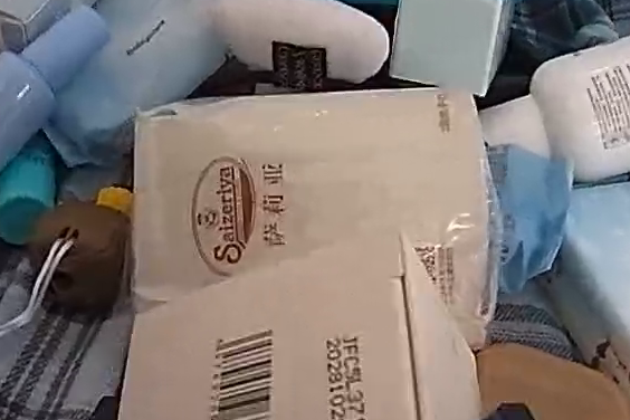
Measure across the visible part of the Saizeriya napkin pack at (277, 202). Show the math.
Real size ≈ 7.4 cm
Opposite edges: (135, 198), (493, 210)
Size in pixels = √((493 - 135)² + (210 - 198)²) = 358 px
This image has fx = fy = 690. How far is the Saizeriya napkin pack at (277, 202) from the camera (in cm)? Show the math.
Distance = focal length × real size / size in pixels = 690 × 7.4 / 358 = 14.3 cm
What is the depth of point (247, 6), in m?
0.172
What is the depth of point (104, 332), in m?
0.153
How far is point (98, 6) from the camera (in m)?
0.201
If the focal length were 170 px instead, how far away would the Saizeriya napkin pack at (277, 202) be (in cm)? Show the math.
Distance = focal length × real size / size in pixels = 170 × 7.4 / 358 = 3.5 cm
